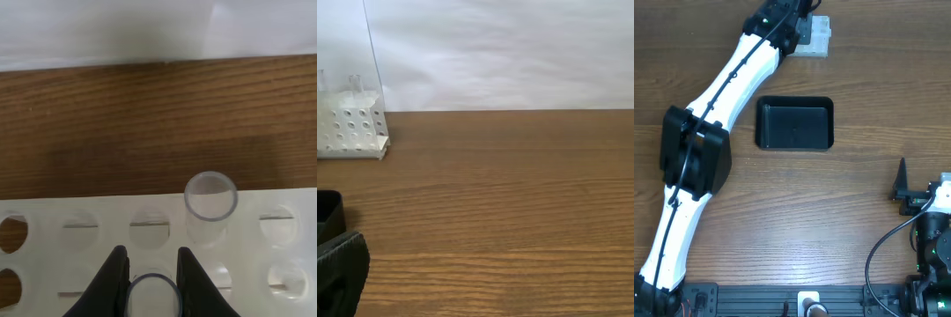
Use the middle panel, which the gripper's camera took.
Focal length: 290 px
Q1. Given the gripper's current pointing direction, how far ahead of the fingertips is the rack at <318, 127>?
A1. Around 29.3 cm.

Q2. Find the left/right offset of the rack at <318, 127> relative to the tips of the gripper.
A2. Left 29.9 cm.

